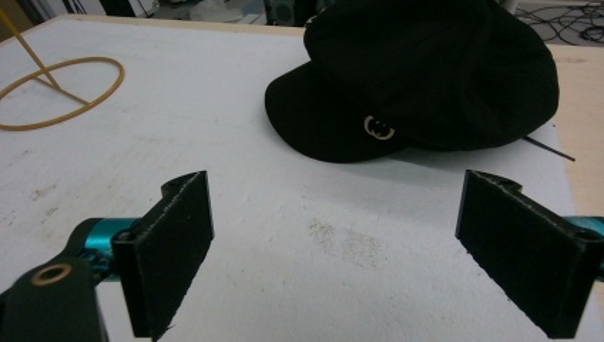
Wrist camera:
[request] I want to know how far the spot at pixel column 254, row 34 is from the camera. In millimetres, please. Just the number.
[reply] 452
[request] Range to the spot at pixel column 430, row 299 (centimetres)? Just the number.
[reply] 18.2
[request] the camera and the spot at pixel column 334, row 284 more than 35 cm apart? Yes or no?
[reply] No.
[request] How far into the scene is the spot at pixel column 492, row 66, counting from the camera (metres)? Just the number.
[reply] 0.273
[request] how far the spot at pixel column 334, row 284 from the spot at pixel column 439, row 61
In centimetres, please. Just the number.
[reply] 17.2
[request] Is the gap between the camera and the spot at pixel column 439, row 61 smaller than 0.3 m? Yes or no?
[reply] Yes.
